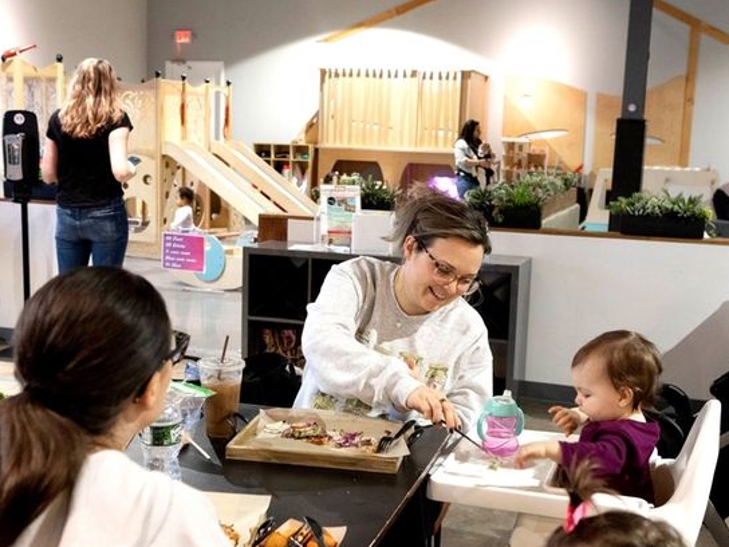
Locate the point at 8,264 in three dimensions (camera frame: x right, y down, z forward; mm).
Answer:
(-2330, -57, 5871)

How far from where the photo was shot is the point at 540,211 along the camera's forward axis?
4983 millimetres

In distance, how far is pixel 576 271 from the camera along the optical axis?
192 inches

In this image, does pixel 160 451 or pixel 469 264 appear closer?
pixel 160 451

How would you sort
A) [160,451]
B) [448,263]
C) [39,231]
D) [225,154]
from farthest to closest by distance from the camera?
[225,154], [39,231], [448,263], [160,451]

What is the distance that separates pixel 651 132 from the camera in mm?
11158

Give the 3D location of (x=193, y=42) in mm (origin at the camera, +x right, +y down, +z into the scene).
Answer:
(-2419, -3273, 12683)

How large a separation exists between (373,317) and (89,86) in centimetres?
268

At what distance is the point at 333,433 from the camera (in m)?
1.90

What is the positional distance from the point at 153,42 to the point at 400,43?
3.68m

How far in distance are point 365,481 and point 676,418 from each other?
160cm

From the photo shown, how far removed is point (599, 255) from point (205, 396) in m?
3.38

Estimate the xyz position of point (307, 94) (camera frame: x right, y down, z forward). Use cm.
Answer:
(-78, -245, 1226)

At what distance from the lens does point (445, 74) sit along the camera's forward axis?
37.0 ft

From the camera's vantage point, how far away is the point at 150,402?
1.16m

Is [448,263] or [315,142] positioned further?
[315,142]

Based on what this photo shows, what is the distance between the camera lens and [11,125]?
524 cm

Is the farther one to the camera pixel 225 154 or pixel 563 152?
pixel 563 152

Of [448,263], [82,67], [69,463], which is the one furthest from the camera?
[82,67]

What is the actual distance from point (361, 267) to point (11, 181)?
3.69 metres

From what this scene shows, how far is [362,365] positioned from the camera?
2.08 metres

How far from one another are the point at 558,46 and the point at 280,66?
3751 mm

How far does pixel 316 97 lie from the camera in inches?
481
